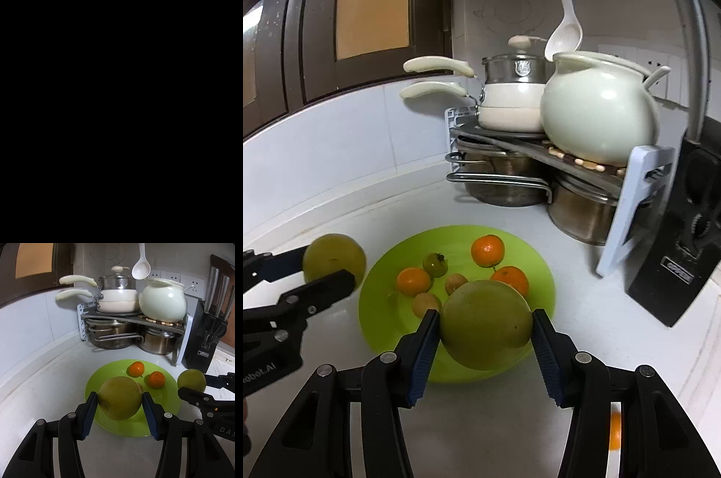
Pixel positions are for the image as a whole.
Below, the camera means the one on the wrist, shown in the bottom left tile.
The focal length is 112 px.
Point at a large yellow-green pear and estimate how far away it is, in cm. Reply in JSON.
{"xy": [120, 398], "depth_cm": 9.9}
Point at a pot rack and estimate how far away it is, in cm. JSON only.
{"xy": [135, 319], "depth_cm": 31.3}
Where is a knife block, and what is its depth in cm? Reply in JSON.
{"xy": [203, 344], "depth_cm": 26.6}
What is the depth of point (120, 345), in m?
0.403
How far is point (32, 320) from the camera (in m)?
0.249
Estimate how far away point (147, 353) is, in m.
0.396
